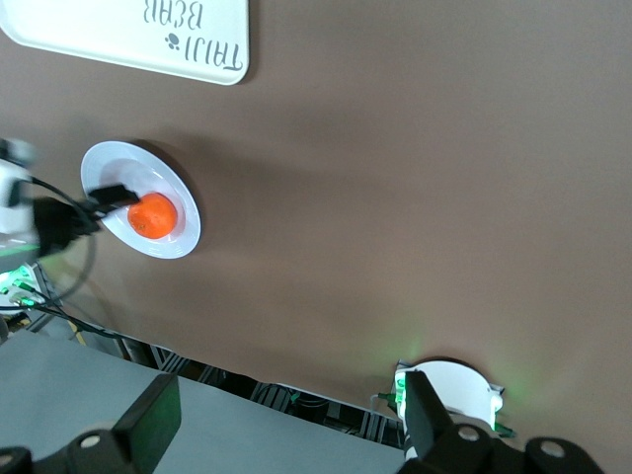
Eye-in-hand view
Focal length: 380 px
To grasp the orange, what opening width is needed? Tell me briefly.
Probably around 0.075 meters.
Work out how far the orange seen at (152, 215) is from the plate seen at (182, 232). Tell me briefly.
That's roughly 0.056 meters.
